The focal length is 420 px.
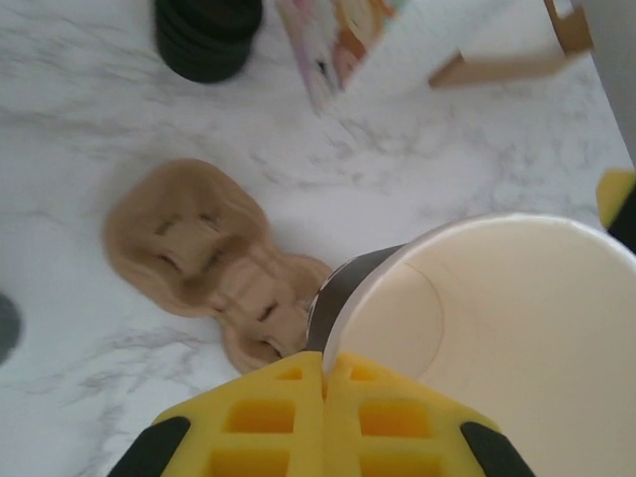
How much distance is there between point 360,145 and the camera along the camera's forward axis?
0.436m

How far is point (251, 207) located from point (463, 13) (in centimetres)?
23.2

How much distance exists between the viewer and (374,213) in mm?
428

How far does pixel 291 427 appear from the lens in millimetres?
70

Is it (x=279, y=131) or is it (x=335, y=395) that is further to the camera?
(x=279, y=131)

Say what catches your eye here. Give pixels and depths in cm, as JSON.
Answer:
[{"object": "cup", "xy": [517, 332], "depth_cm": 13.8}]

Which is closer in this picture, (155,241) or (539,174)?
(155,241)

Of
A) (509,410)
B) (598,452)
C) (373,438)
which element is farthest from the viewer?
(509,410)

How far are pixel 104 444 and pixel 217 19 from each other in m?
0.343

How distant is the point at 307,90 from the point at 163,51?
0.139 meters

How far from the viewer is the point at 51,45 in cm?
35.3

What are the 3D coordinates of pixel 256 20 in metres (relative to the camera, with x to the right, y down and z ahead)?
(-0.052, -0.183, 0.354)

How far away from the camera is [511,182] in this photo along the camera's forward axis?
19.55 inches

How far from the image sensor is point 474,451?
5.5 cm

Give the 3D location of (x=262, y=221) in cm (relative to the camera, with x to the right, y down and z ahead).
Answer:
(-4.3, -1.3, 32.8)

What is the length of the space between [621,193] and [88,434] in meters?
0.388

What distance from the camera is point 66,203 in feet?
1.107

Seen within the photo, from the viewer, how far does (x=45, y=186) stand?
33.4 cm
